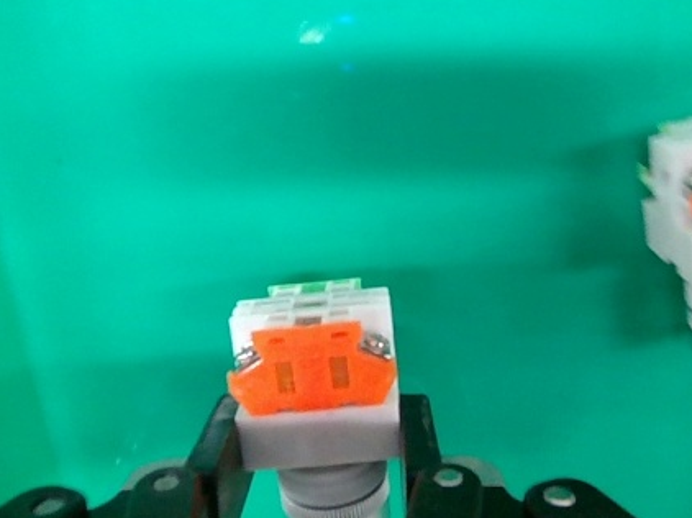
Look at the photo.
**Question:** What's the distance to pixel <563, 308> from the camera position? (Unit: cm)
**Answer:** 18.0 centimetres.

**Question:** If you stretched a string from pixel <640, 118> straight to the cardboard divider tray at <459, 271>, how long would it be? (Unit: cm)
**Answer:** Not found.

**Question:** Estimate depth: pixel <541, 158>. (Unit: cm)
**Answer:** 16.4 centimetres.

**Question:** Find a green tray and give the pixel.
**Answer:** <166, 64>

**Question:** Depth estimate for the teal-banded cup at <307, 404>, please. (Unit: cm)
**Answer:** Not in frame.

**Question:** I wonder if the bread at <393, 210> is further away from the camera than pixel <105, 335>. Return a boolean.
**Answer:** Not in this picture.

